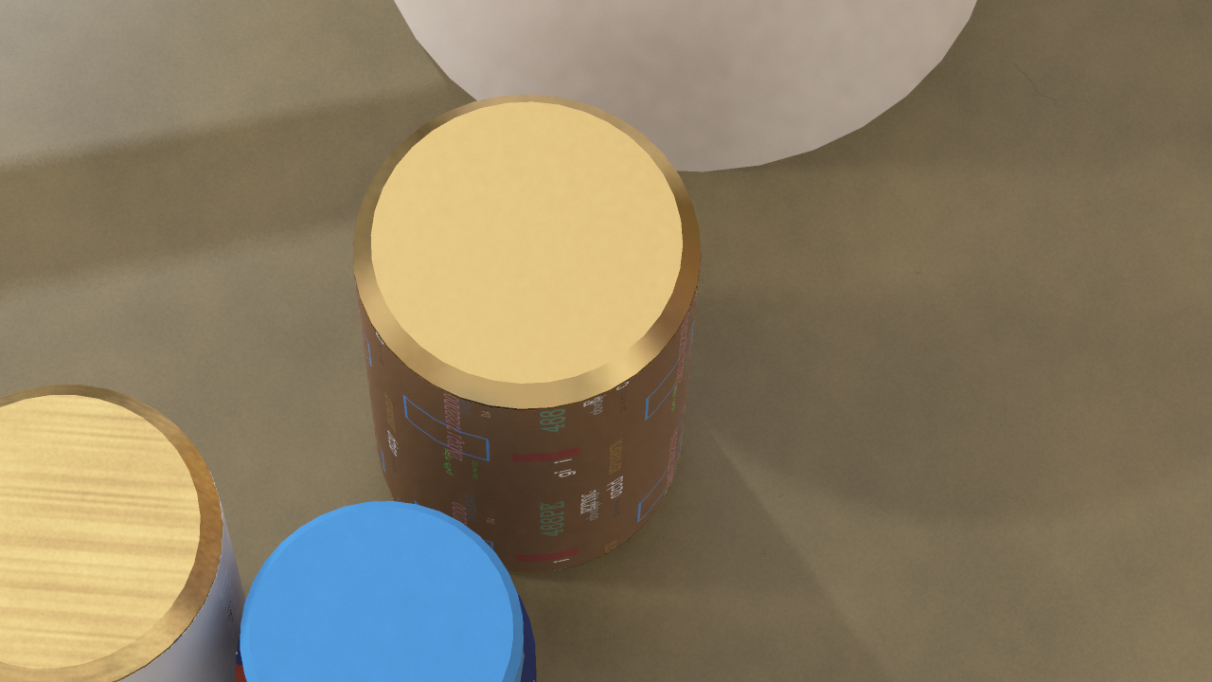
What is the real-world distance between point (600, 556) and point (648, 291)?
0.354 ft

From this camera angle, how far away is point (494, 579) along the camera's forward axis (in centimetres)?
63.9

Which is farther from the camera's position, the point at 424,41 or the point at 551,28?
the point at 424,41

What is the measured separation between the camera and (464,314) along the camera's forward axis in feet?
2.193

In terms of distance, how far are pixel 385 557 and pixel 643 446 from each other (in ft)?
0.298

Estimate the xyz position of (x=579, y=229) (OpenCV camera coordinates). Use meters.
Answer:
(-0.006, -0.024, 0.677)

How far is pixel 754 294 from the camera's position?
79.3 cm

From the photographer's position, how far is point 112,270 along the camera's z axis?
792mm

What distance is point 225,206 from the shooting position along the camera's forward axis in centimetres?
80.0

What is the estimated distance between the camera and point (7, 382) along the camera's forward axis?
2.558 feet

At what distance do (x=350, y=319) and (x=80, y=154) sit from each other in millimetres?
83

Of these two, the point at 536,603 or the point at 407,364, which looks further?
the point at 536,603

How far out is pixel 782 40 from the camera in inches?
29.32

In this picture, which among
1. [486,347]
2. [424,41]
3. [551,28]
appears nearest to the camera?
[486,347]

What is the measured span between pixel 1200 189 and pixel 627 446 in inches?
7.41

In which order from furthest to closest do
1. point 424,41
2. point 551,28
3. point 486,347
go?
point 424,41 → point 551,28 → point 486,347

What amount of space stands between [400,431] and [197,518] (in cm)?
8.4

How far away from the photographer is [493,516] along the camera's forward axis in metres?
0.724

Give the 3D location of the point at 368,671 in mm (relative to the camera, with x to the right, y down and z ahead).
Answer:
(-47, 65, 631)

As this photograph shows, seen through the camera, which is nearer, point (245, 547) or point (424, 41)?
point (245, 547)

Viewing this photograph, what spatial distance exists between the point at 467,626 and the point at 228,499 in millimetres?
149

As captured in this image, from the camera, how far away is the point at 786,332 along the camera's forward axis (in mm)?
789

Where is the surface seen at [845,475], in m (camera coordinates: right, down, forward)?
(0.058, 0.033, 0.773)
